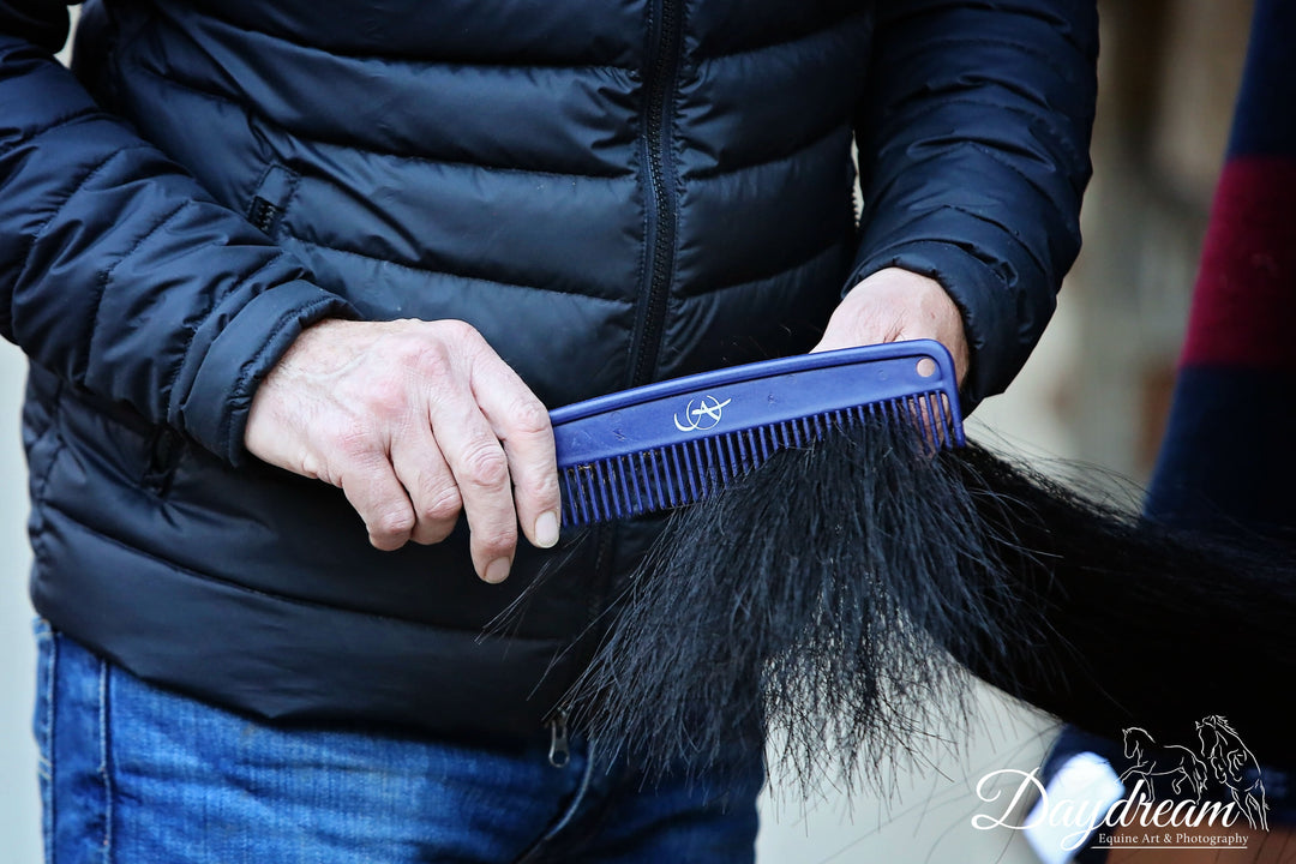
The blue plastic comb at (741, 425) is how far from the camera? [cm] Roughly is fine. 77 centimeters, roughly.
